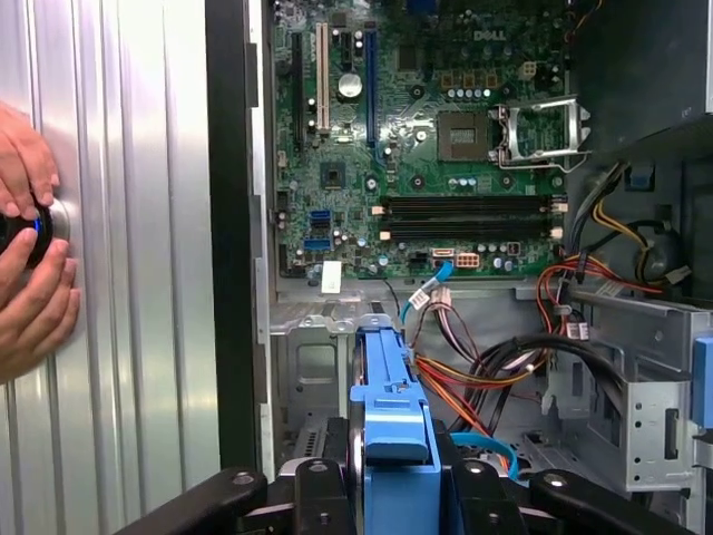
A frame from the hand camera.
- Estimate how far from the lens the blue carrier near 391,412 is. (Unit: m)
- About 0.130 m.
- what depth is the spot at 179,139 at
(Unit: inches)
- 15.3 in from the camera.
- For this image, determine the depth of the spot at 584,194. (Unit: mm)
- About 380 mm from the camera.
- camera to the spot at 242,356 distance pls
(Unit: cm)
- Approximately 22.2 cm.
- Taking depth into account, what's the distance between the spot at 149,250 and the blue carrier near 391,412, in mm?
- Just about 333 mm.
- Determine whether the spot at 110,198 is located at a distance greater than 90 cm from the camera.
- no
